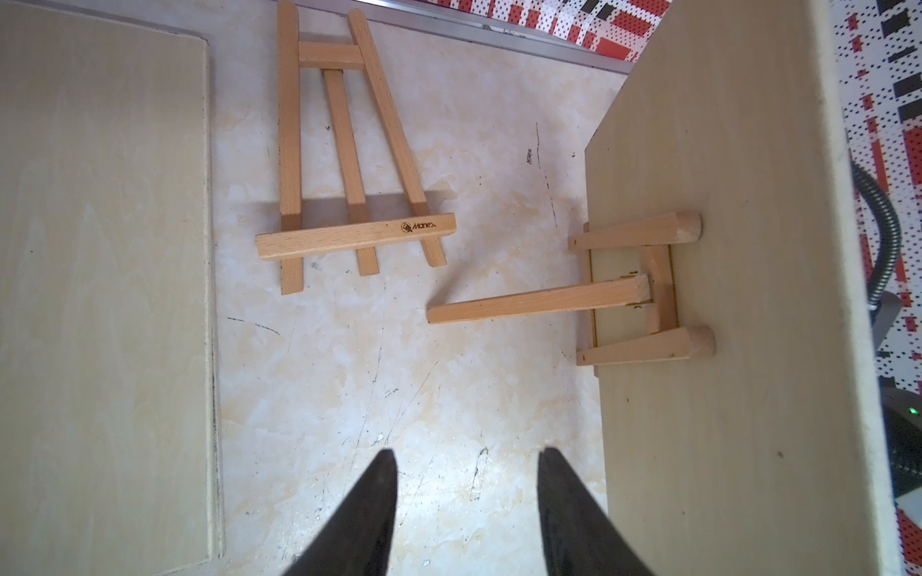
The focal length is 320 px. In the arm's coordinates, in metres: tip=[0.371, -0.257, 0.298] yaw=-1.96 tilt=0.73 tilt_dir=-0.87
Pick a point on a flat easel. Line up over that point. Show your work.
Flat easel: pixel (348, 150)
Spot straight below the gripper: (367, 376)
Error right in the picture ≈ -0.032 m
Error up in the picture ≈ 0.229 m
Picture right, in the arm's axes = (cos(yaw), sin(yaw)) = (cos(-1.96), sin(-1.96)) = (-0.379, -0.925)
Picture up, in the arm's axes = (-sin(yaw), cos(yaw)) = (0.925, -0.379)
Move = error right × picture right + error up × picture up = -0.032 × (-0.379, -0.925) + 0.229 × (0.925, -0.379) = (0.224, -0.057) m
New position = tip + move = (0.371, -0.257) + (0.224, -0.057) = (0.595, -0.314) m
Length of the move = √(0.224² + (-0.057)²) = 0.231 m
Lined up already (within 0.02 m)? 0.231 ≥ 0.02, so no
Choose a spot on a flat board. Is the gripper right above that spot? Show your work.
Flat board: pixel (100, 273)
Spot straight below the gripper: (367, 376)
Error right in the picture ≈ -0.226 m
Error up in the picture ≈ 0.090 m
Picture right, in the arm's axes = (cos(yaw), sin(yaw)) = (cos(-1.96), sin(-1.96)) = (-0.379, -0.925)
Picture up, in the arm's axes = (-sin(yaw), cos(yaw)) = (0.925, -0.379)
Move = error right × picture right + error up × picture up = -0.226 × (-0.379, -0.925) + 0.090 × (0.925, -0.379) = (0.169, 0.175) m
New position = tip + move = (0.371, -0.257) + (0.169, 0.175) = (0.540, -0.082) m
Length of the move = √(0.169² + 0.175²) = 0.243 m
Lined up (within 0.02 m)? 0.243 ≥ 0.02, so no
